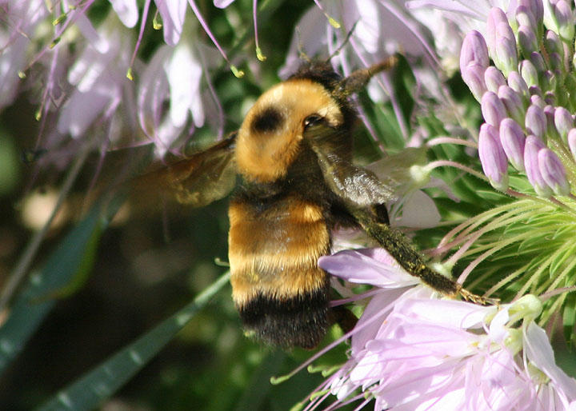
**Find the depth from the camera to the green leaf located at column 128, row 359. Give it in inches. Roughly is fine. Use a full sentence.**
The image puts the green leaf located at column 128, row 359 at a depth of 4 in.

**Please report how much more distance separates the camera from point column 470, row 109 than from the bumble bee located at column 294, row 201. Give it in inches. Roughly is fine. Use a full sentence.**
The camera's distance to point column 470, row 109 is greater than its distance to the bumble bee located at column 294, row 201 by 1 in.

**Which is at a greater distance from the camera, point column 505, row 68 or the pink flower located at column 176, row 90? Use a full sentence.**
Between point column 505, row 68 and the pink flower located at column 176, row 90, the more distant from the lens is the pink flower located at column 176, row 90.

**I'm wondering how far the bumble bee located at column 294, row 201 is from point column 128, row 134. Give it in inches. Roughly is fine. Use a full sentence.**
The estimated distance from the bumble bee located at column 294, row 201 to point column 128, row 134 is 1 in.

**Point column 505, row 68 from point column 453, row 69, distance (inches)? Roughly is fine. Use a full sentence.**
The Euclidean distance from point column 505, row 68 to point column 453, row 69 measures 1 in.

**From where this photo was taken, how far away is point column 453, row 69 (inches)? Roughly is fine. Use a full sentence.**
The depth of point column 453, row 69 is 4 in.

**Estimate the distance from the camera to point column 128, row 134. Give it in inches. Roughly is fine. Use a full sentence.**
The z-distance from the camera to point column 128, row 134 is 4 in.

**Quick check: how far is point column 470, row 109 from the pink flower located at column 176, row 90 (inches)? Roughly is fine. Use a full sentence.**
Measured point to point, point column 470, row 109 and the pink flower located at column 176, row 90 are 1 in apart.

